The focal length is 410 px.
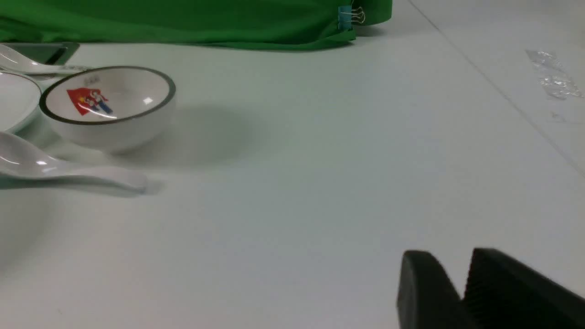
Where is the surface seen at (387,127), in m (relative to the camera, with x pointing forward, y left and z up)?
(0.441, -0.092, 0.047)

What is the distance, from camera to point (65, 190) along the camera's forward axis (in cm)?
34.2

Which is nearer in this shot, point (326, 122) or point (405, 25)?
point (326, 122)

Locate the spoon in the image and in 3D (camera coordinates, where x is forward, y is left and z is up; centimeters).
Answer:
(68,171), at (35.2, 19.6, 0.0)

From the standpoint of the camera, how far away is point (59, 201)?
33.1 cm

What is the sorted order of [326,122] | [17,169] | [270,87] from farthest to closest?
[270,87] > [326,122] > [17,169]

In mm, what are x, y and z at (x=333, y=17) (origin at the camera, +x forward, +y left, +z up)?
(613, -47, 229)

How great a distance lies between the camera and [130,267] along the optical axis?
283 millimetres

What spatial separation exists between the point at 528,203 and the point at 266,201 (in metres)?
0.221

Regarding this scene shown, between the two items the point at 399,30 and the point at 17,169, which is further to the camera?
the point at 399,30

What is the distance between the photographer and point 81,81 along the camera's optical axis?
1.291 feet

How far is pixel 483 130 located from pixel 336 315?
285 mm

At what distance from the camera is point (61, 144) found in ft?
1.282

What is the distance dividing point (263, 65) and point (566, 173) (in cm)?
36.9

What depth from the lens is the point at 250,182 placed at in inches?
14.17

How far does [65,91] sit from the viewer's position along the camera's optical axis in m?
0.378

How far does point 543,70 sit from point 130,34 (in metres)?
0.580

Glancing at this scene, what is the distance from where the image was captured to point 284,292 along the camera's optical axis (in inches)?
10.73
